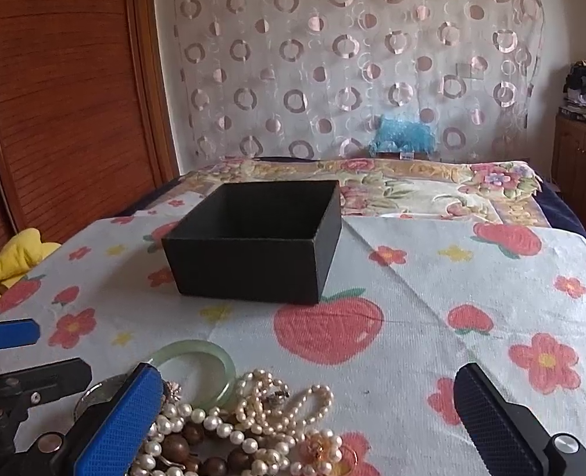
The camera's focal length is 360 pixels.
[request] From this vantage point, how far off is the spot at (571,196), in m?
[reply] It's roughly 1.546 m from the lens.
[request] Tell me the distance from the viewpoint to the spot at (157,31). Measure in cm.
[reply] 202.1 cm from the camera.
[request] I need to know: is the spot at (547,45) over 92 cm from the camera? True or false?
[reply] True.
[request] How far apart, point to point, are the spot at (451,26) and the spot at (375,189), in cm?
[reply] Close to 126.1 cm.
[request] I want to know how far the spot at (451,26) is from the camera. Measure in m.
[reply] 1.628 m from the camera.
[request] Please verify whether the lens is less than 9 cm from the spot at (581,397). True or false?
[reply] False.
